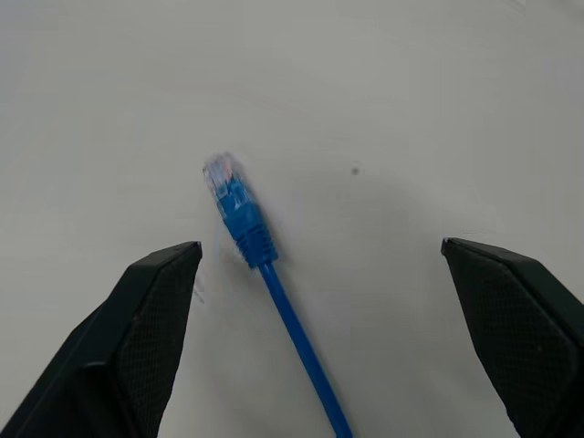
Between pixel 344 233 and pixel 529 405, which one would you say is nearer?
pixel 529 405

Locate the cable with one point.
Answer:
(284, 304)

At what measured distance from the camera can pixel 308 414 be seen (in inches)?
4.29

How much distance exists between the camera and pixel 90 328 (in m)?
0.061

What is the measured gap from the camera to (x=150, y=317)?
2.64 inches

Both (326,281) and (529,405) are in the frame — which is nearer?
(529,405)

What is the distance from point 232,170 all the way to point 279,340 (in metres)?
0.062

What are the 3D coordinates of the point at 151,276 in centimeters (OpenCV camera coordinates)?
(-2.7, 1.2, 7.2)

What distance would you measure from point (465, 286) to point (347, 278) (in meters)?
0.039

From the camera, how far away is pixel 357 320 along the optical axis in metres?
0.117

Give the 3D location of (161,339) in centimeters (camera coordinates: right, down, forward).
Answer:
(-2.5, 2.4, 7.2)

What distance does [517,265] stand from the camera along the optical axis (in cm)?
7.3

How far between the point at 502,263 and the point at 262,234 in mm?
70

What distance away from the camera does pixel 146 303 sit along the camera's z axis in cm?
6.6

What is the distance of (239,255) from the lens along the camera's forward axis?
0.125 m

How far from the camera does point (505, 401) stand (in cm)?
7.3

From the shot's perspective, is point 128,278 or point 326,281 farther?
point 326,281
